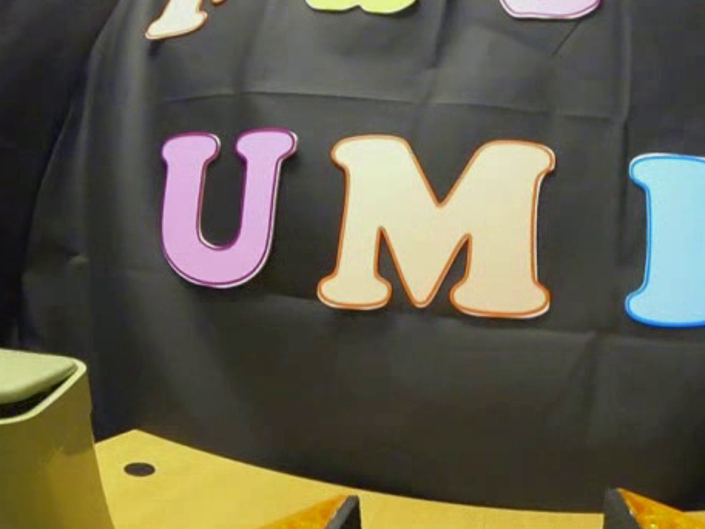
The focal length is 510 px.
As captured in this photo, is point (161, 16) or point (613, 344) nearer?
point (613, 344)

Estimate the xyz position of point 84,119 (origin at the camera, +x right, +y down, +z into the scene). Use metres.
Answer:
(-0.581, -0.349, 0.918)

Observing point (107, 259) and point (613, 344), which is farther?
point (107, 259)

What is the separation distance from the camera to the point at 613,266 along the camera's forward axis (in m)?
0.640

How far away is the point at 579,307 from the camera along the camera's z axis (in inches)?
25.39

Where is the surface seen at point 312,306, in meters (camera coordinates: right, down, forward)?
(-0.061, 0.068, 0.764)

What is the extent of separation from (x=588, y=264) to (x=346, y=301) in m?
0.352

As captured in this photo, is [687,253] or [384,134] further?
[384,134]

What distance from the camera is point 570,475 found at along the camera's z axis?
63.1 centimetres

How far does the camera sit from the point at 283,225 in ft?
2.603

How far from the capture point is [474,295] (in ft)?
2.252

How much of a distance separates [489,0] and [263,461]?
0.967 metres

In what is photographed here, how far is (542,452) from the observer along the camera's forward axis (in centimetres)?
64.5

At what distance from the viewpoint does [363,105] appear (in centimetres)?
78.5

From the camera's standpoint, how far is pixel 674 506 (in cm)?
58.3

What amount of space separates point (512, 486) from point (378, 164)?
583 millimetres

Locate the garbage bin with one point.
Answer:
(0, 489)

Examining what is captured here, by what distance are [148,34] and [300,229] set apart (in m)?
0.647
